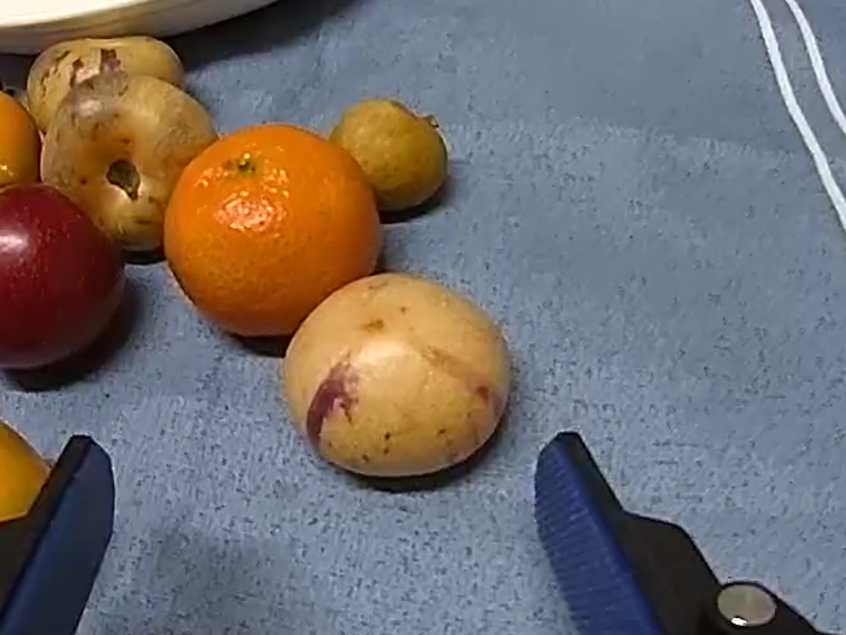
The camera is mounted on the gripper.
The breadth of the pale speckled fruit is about 4cm.
